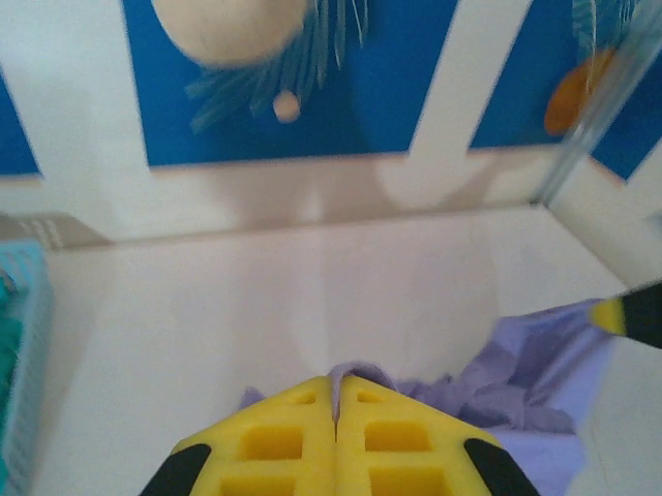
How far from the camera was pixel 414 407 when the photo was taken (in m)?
0.075

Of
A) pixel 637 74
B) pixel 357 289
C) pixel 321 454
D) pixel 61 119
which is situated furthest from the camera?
pixel 637 74

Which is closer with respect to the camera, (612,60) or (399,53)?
(399,53)

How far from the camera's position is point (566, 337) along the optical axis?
40.7cm

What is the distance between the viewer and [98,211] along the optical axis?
56.7cm

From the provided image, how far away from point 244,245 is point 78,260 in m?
0.237

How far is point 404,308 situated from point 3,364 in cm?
49.5

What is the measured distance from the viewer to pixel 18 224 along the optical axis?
0.538 metres

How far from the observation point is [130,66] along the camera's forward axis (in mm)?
459

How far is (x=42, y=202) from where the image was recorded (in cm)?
52.9

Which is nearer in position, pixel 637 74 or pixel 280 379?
pixel 280 379

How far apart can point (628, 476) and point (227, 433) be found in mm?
608

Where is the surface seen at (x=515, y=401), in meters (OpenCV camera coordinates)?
(0.173, 0.145, 0.380)

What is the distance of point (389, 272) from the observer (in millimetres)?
667

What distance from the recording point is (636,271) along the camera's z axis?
762 mm

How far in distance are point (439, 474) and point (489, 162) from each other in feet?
2.675

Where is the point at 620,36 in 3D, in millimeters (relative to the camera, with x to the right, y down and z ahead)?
(495, -362, 691)
